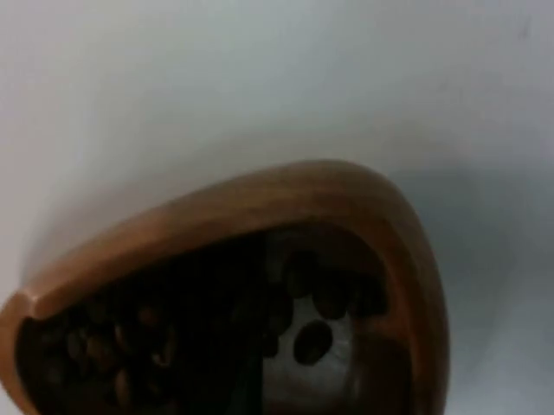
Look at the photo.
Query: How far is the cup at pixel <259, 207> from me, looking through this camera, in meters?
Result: Estimated at 0.098 m.
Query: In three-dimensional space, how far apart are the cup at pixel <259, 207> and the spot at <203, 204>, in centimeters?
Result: I'd say 1.1 cm.
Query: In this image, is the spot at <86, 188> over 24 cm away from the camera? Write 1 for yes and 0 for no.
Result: 0
